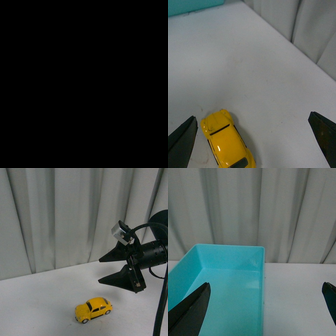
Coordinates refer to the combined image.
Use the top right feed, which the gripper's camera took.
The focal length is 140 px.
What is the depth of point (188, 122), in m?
0.09
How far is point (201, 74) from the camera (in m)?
0.29
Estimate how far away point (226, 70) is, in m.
0.30
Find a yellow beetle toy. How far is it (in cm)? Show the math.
Pixel: (226, 140)
Opposite edges: (211, 150), (241, 137)
Size in pixels = sqrt((241 - 211)^2 + (150 - 137)^2) = 33 px
Physical size ≈ 4.1 cm
Distance = focal length * physical size / size in pixels = 140 * 4.1 / 33 = 17.4 cm
